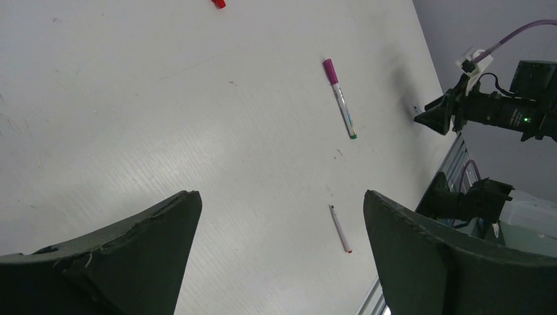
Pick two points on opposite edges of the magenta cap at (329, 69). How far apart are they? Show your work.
True size ≈ 4.0 cm
Opposite edges: (326, 60), (334, 83)
Size in pixels = √((334 − 326)² + (83 − 60)²) = 24 px
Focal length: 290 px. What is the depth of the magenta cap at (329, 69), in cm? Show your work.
Depth = focal length × true size ÷ size in pixels = 290 × 4.0 ÷ 24 = 48.3 cm
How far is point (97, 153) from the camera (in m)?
0.26
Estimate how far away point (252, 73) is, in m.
0.37
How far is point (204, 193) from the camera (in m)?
0.32
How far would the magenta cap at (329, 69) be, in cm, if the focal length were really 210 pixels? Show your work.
Depth = focal length × true size ÷ size in pixels = 210 × 4.0 ÷ 24 = 35.0 cm
